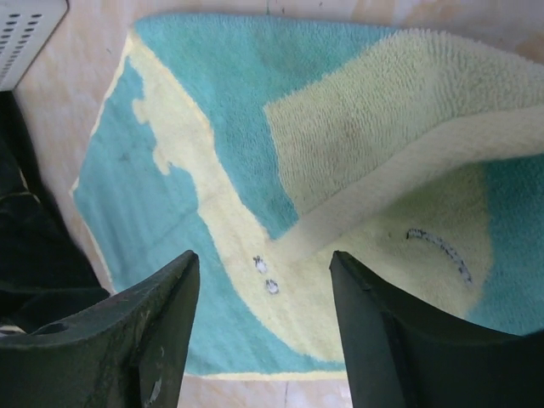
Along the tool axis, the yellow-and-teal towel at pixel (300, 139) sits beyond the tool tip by 5.4 cm.
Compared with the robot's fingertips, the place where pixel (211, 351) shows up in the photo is lower.
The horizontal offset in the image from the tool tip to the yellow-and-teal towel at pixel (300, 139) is 1.5 cm to the right.
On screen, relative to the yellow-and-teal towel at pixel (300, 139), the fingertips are lower.
